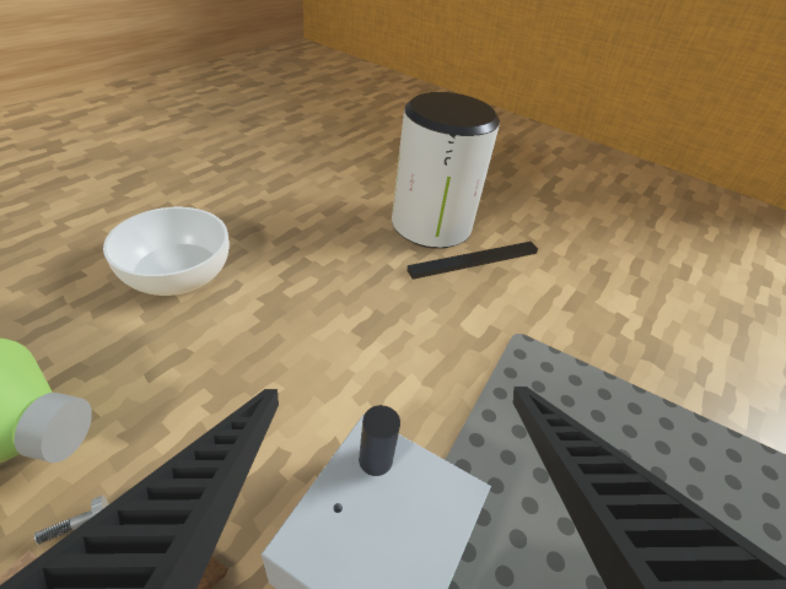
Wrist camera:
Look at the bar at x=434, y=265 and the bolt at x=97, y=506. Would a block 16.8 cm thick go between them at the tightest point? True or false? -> true
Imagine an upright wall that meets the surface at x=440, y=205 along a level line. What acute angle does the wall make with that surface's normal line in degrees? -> 90
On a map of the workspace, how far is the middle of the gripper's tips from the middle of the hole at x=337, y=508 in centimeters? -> 1.6
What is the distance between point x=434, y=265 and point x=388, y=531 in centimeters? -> 22.6
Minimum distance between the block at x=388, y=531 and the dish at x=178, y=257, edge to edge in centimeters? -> 16.4
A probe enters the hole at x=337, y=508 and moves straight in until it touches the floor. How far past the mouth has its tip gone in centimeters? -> 0.6
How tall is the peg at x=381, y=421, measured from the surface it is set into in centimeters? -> 3.3
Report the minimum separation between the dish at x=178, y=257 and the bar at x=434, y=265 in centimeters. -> 13.9
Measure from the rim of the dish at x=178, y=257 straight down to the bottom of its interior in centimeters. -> 2.7
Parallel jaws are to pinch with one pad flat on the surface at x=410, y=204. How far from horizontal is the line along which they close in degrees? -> 0
